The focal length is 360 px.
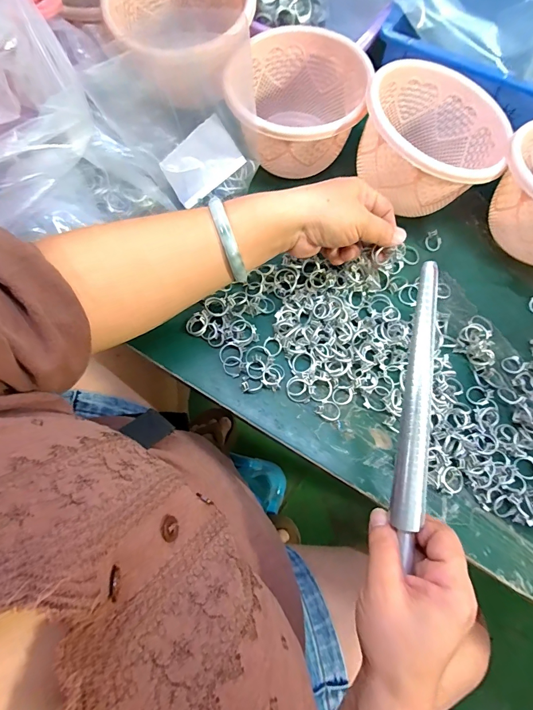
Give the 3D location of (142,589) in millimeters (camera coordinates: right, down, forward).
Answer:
(-58, 109, 168)

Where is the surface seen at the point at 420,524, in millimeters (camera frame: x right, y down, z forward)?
(108, 118, 252)

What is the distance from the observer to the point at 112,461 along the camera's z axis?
0.195 m

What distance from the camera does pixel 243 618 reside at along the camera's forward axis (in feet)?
0.593

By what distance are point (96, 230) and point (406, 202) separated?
295mm

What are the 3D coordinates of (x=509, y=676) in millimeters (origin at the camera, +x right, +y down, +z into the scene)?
(620, 820, 917)

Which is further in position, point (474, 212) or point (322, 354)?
point (474, 212)

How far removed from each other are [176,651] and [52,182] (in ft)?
1.157

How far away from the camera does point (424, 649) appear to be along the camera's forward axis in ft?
0.691

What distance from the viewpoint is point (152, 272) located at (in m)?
0.260

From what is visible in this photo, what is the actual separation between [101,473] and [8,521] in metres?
0.043

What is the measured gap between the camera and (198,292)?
29.4 cm

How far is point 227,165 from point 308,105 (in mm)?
167

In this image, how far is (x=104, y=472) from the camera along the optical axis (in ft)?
0.600

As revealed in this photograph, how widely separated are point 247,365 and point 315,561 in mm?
287

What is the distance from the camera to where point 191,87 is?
38.3 cm

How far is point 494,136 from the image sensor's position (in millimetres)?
368

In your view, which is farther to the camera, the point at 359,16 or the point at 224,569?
the point at 359,16

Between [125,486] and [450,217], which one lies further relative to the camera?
[450,217]

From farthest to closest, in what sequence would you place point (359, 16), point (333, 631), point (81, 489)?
point (359, 16)
point (333, 631)
point (81, 489)

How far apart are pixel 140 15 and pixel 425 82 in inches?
12.79

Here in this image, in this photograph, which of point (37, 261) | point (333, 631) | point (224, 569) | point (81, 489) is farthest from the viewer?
point (333, 631)

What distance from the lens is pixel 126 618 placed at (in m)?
0.157
